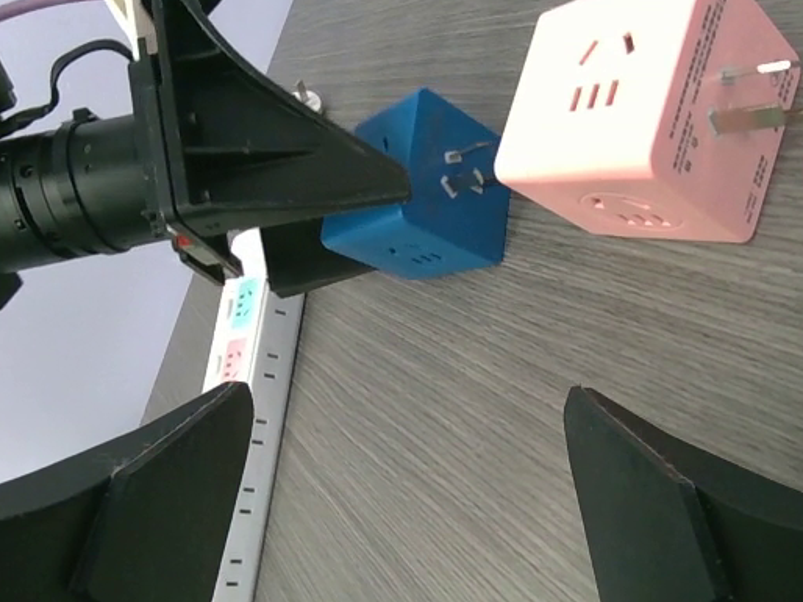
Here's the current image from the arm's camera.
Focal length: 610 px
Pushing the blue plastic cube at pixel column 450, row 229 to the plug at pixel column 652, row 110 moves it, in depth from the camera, closer
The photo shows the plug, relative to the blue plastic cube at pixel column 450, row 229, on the right.
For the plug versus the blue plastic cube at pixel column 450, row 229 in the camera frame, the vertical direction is up.
